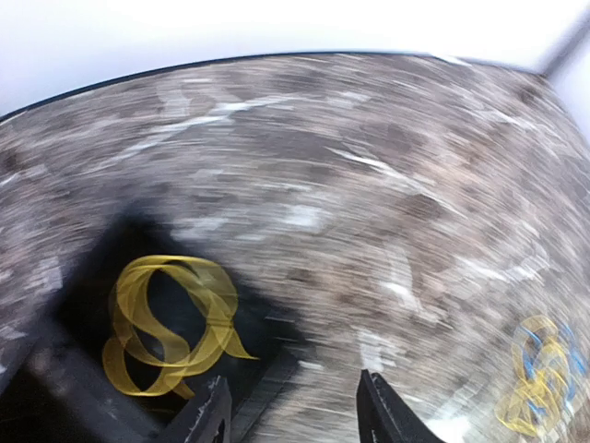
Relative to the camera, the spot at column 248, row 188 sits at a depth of 12.4 inches.
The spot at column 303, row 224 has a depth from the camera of 12.1 inches.
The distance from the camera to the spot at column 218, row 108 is 13.8 inches.
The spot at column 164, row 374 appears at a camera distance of 9.2 inches.
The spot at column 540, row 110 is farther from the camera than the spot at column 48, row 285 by 8.5 inches.
